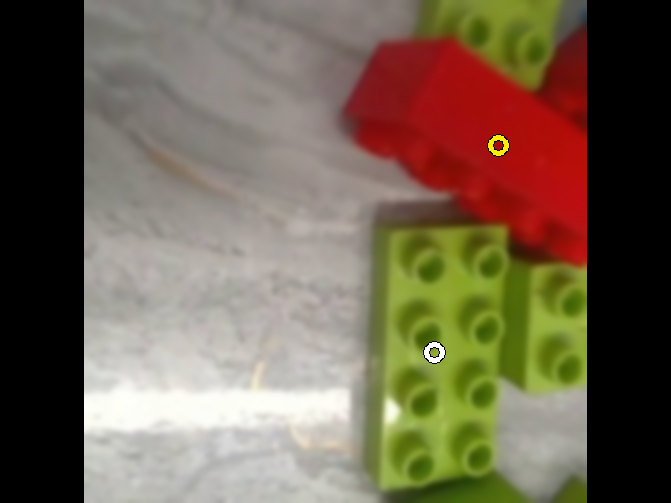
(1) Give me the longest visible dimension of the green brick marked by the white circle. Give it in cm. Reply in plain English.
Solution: It comes to about 6.1 cm.
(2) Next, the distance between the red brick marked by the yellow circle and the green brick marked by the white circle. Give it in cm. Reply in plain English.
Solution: Best guess: 5.2 cm.
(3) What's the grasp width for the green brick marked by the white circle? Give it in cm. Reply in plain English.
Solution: The green brick marked by the white circle: about 3.3 cm.
